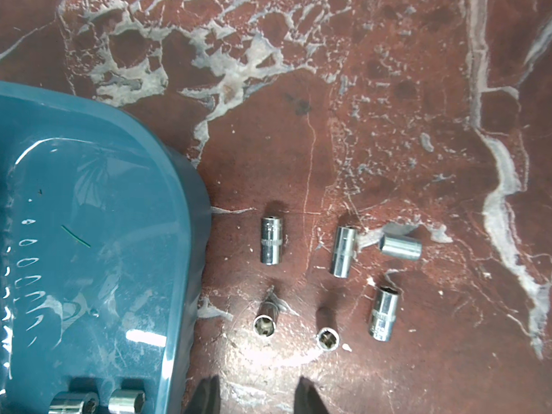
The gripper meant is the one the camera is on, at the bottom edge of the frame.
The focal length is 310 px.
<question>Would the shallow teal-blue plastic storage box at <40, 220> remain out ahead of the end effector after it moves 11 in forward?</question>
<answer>No.</answer>
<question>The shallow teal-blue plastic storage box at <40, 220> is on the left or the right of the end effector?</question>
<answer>Left.</answer>
